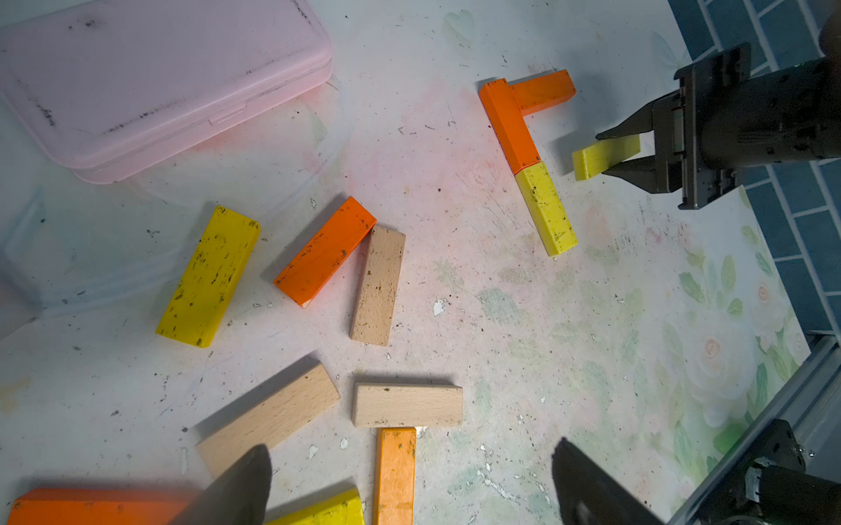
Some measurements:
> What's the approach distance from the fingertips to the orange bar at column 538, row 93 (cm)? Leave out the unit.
30.2
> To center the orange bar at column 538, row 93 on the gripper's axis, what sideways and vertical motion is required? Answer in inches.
right 5.4, up 4.4
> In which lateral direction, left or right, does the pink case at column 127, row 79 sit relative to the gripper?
left
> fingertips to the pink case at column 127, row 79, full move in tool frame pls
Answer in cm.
left 17.8, up 11.0, forward 15.7
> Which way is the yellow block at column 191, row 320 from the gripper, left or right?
left
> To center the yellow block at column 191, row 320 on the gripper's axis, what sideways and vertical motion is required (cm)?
left 14.4, down 2.1
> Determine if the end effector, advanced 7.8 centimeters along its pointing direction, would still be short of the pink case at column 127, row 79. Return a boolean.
True
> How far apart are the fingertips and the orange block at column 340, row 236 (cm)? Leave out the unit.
16.8
